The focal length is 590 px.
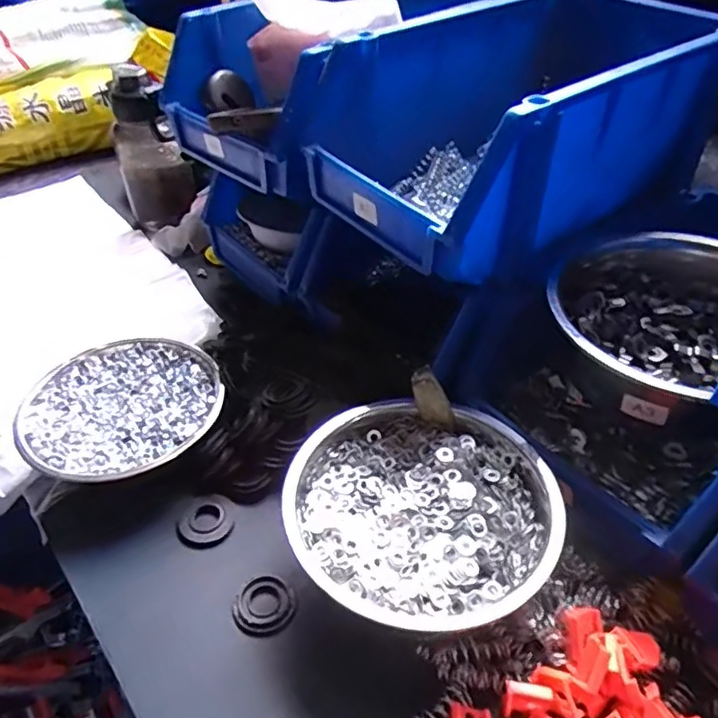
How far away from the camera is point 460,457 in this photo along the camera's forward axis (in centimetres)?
45.0

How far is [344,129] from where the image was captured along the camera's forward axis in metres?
0.54

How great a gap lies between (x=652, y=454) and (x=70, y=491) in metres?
0.49

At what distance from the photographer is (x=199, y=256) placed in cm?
81.6

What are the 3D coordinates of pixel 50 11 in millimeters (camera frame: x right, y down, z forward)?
(-626, -704, 1198)

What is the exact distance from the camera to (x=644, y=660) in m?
0.37

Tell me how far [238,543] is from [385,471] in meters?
0.13

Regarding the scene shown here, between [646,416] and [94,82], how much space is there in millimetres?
1037

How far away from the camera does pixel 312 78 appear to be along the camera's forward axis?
49.8 cm

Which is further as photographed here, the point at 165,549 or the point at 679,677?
the point at 165,549

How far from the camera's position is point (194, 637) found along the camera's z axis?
0.41m

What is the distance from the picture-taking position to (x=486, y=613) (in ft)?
1.14

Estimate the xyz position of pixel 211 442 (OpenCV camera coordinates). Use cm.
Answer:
(-12.8, 7.3, 51.4)

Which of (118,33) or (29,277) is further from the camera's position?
(118,33)

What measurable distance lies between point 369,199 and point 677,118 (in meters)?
0.28

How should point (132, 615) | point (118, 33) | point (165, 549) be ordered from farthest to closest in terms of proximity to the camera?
1. point (118, 33)
2. point (165, 549)
3. point (132, 615)

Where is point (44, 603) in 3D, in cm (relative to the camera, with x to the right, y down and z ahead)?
(-47.3, 36.7, 88.8)

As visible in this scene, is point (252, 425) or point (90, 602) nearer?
point (90, 602)

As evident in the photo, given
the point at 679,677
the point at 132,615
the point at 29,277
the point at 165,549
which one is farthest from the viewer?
the point at 29,277

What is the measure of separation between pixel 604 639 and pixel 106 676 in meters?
0.80

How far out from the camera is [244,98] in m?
0.66

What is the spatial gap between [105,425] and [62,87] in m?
0.82

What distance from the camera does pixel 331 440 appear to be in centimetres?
46.8
